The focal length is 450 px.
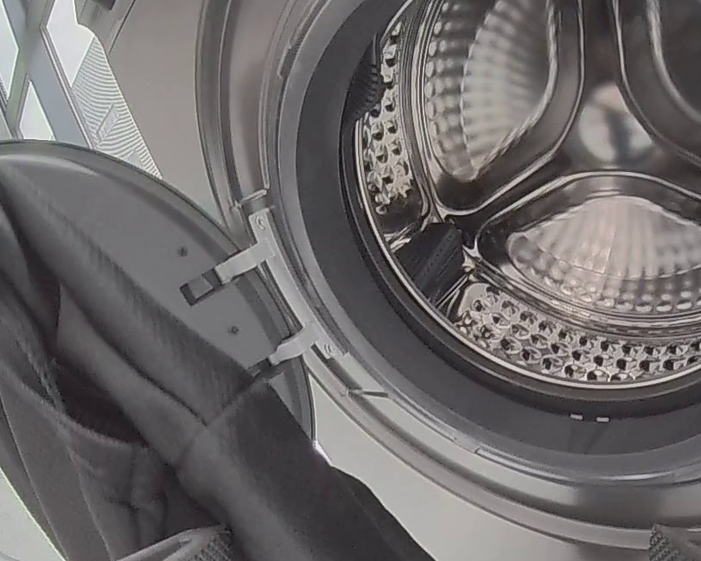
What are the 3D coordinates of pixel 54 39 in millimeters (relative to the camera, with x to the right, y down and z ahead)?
(-1559, -1236, 1996)

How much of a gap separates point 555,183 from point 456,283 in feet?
0.568

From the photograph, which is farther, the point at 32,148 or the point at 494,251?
the point at 494,251

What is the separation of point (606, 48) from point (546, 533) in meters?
0.433

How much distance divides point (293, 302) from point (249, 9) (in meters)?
0.209

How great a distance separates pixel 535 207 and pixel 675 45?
23.2 centimetres

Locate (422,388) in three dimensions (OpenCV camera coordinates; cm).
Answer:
(5.2, 8.0, 32.2)

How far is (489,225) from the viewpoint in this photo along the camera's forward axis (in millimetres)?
546

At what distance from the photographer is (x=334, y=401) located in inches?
15.38

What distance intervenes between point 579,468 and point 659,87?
343mm

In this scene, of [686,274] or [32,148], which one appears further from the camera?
[686,274]

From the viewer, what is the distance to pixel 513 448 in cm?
28.2

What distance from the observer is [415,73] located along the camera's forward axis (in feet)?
1.666

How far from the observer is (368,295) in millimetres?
346

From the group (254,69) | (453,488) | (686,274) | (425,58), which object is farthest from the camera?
(425,58)

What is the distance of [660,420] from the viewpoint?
234 mm

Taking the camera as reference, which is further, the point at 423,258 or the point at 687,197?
the point at 423,258

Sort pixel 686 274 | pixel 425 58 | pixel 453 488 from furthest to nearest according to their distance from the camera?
1. pixel 425 58
2. pixel 686 274
3. pixel 453 488

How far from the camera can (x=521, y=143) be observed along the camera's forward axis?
0.458 meters

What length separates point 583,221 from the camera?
18.13 inches

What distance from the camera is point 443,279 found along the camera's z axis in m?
0.522

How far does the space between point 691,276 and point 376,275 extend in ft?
1.147

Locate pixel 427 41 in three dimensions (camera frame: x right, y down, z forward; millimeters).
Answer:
(82, -280, 484)
